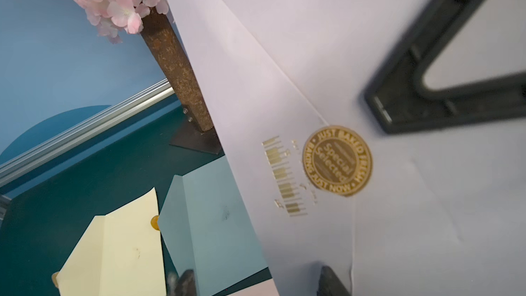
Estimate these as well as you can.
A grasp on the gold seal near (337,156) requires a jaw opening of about 24 mm.
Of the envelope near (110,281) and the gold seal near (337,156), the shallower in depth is the gold seal.
